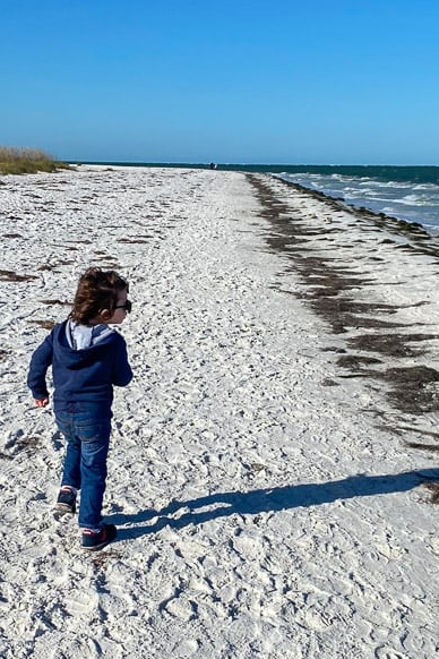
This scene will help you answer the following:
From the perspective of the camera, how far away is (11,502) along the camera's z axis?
492cm

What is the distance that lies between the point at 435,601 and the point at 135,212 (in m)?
23.4

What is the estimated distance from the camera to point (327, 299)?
487 inches

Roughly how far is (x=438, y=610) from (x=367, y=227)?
20.1 metres

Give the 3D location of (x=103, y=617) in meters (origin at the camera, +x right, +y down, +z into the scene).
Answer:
(-0.58, 1.44, 3.79)

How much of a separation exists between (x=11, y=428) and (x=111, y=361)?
2.18 meters

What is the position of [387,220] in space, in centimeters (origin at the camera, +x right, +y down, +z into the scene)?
(669, -436, 2872)

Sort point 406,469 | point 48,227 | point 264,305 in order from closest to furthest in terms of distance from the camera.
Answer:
point 406,469, point 264,305, point 48,227

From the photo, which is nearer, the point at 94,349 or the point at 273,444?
the point at 94,349

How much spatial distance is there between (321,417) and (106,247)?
11.0 m

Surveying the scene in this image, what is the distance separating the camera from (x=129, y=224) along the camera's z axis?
22.2 m

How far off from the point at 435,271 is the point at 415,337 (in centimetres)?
470

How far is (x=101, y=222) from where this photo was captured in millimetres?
22040

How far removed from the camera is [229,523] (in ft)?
15.7

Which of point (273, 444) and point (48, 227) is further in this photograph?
point (48, 227)

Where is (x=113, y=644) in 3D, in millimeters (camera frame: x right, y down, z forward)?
(-497, 1486, 3591)

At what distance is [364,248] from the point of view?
59.2 feet

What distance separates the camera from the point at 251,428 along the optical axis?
641 centimetres

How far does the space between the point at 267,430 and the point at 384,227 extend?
63.1 feet

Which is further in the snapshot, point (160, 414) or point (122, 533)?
point (160, 414)

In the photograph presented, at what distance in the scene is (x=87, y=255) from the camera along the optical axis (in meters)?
15.6

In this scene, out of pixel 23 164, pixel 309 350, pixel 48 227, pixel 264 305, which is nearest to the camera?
pixel 309 350

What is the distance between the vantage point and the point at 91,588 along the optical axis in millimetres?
4041
